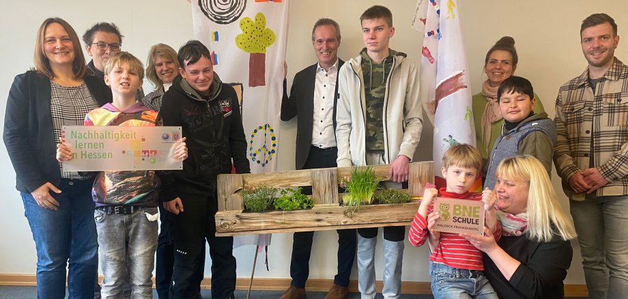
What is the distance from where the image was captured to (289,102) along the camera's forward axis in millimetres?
3000

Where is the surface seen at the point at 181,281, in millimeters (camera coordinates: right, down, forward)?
(-779, 775, 2332)

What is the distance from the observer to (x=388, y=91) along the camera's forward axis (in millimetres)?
2451

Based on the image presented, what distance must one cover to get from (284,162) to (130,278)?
4.73 feet

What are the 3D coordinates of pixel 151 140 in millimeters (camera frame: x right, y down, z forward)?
(-838, -44, 2055)

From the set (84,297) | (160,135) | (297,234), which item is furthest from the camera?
(297,234)

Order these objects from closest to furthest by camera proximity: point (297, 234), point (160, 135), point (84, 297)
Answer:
1. point (160, 135)
2. point (84, 297)
3. point (297, 234)

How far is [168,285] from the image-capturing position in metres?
2.79

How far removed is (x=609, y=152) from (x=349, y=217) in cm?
165

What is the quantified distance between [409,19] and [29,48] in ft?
10.0

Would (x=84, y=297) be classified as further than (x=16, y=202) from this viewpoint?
No

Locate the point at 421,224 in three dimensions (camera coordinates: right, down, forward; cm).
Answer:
(50, 35, 185)

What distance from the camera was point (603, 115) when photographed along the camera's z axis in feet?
7.88

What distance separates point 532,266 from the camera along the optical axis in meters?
1.69

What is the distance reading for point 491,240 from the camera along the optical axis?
67.6 inches

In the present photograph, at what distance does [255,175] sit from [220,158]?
28 cm

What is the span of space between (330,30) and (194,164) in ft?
4.23

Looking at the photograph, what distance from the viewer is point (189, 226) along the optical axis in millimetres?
2316

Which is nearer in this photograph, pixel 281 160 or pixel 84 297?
pixel 84 297

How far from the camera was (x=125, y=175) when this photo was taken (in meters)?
2.06

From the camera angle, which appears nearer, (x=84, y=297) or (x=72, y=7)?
(x=84, y=297)

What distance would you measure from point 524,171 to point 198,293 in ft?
6.95

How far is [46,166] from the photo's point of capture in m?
2.19
